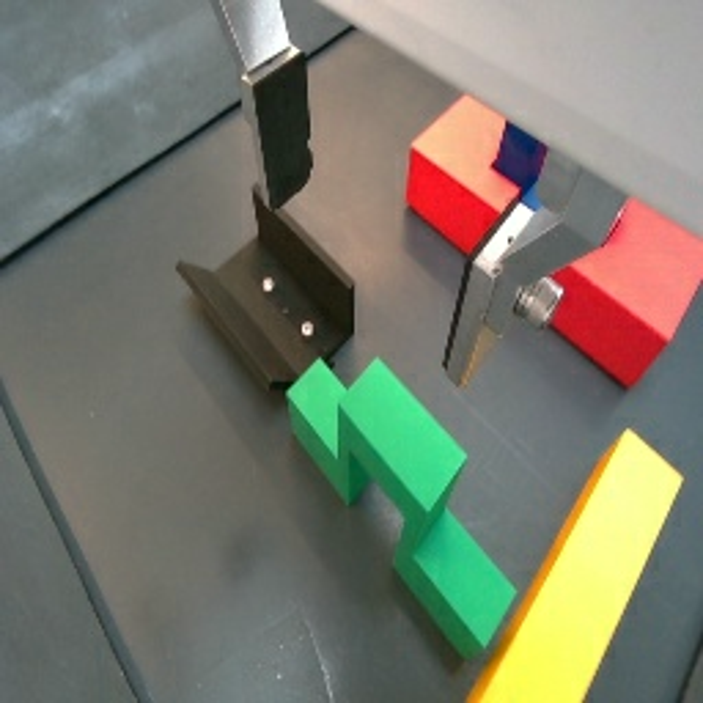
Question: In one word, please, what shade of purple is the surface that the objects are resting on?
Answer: Grey

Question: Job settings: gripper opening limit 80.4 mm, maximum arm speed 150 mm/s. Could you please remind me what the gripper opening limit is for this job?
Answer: The gripper opening limit is 80.4 mm.

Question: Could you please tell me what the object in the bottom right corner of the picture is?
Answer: It is a long yellow block.

Question: Given the surface at 503,394 and the green stepped block at 405,492, return the one farther from the camera.
Answer: Looks like the surface at 503,394.

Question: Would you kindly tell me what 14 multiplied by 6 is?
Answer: 14 multiplied by 6 is 84.

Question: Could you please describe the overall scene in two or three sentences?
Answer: Several brightly coloured pieces and a dark bracket-like part rest on a dark grey surface. Two metallic gripper fingers reach in from above, and a pale grey shape covers the upper right corner.

